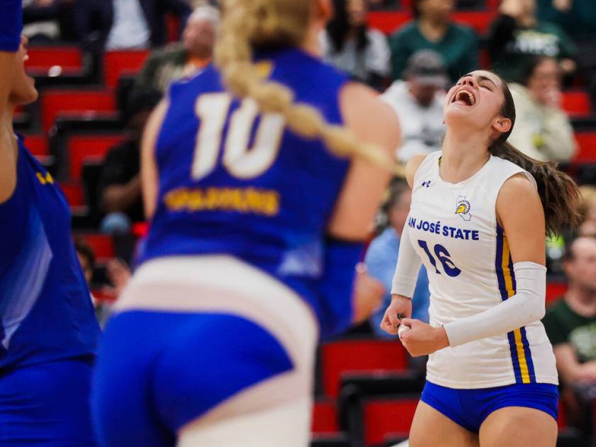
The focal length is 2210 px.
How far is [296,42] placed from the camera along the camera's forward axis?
13.8 ft

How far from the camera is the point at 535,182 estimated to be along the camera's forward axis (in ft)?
22.3

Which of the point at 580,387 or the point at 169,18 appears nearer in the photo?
the point at 580,387

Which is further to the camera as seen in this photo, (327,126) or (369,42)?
(369,42)

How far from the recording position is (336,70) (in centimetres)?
424

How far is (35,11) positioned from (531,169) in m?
10.9

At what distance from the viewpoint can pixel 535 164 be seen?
7.01 metres

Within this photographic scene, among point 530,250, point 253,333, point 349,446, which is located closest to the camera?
point 253,333

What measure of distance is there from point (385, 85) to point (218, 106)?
13043 mm

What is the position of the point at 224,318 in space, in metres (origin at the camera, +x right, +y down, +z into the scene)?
(-0.13, 0.17, 3.93)

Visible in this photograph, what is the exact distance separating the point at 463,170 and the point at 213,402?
3272 mm

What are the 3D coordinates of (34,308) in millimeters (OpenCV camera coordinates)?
(-648, 210, 5426)

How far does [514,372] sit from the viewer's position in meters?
6.79

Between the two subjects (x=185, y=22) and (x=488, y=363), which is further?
(x=185, y=22)

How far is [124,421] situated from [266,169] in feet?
1.72

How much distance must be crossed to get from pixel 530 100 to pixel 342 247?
12057mm

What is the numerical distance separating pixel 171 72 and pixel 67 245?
30.8ft

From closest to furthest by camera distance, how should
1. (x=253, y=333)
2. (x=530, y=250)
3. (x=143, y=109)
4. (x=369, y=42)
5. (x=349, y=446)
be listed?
(x=253, y=333) → (x=530, y=250) → (x=349, y=446) → (x=143, y=109) → (x=369, y=42)

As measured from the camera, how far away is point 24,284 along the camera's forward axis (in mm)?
5433

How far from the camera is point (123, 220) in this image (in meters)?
13.3

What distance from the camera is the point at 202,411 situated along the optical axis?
387cm

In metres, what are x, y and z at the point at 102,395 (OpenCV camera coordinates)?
(-0.36, 0.32, 4.05)

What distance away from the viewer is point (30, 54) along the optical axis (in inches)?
655
